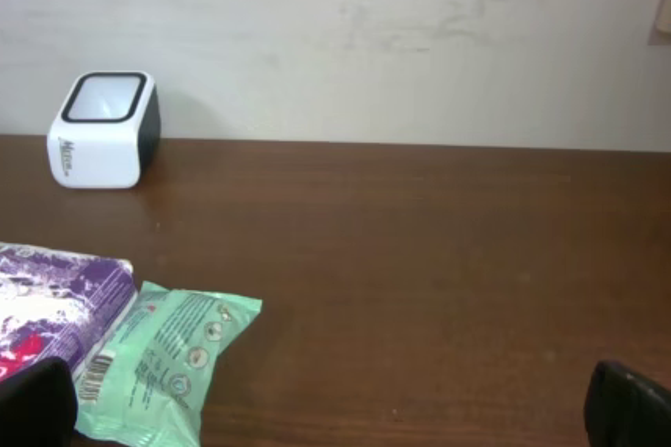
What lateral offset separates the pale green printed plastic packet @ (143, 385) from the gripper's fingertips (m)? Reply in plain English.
The left/right displacement of the pale green printed plastic packet @ (143, 385) relative to the tool tip is 0.092 meters to the left.
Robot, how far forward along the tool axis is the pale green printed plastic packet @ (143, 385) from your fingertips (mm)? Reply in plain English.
Looking down the gripper's axis, the fingertips are behind the pale green printed plastic packet @ (143, 385) by 122 millimeters.
